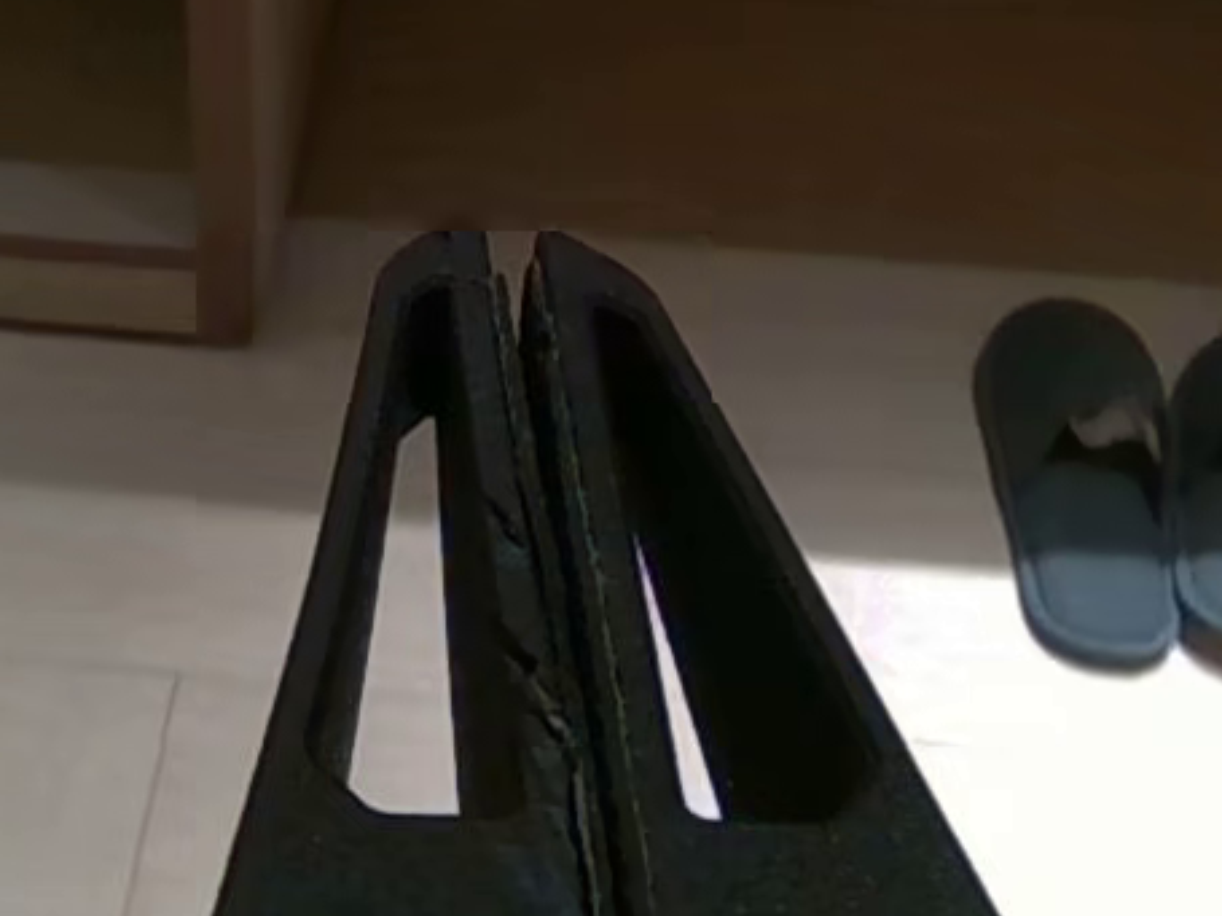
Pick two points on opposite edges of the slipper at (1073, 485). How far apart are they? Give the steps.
Real span ~ 9.2 cm
Edge pixels: (997, 490), (1161, 480)
Span in pixels = sqrt((1161 - 997)**2 + (490 - 480)**2) = 164 px
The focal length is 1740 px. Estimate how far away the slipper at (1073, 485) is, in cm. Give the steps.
Distance from the camera = focal length * real span / span in pixels = 1740 * 9.2 / 164 = 97.6 cm
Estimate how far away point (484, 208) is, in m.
1.142
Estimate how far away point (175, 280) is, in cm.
105.2
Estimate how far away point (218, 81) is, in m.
0.955
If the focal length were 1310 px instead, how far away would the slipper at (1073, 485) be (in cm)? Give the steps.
Distance from the camera = focal length * real span / span in pixels = 1310 * 9.2 / 164 = 73.5 cm
